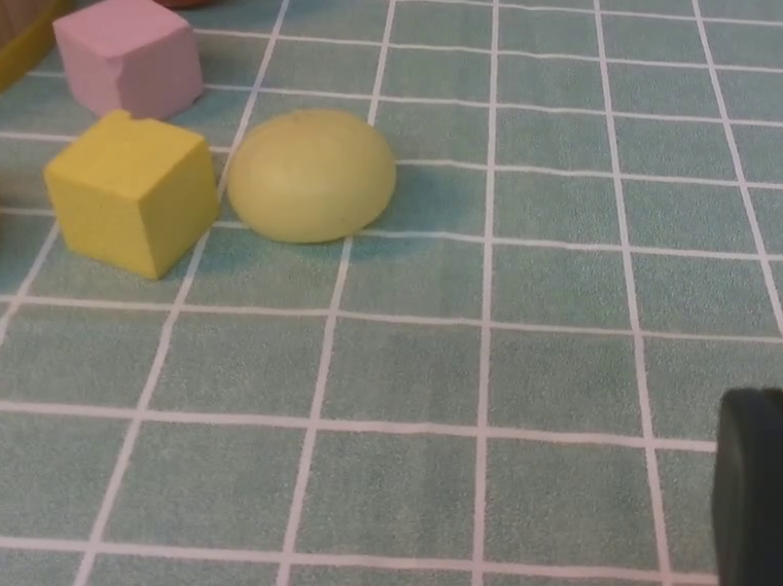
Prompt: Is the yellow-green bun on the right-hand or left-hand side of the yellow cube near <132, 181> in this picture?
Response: right

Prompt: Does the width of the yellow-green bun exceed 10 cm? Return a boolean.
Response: false

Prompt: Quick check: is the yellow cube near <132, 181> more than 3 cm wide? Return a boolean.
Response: true

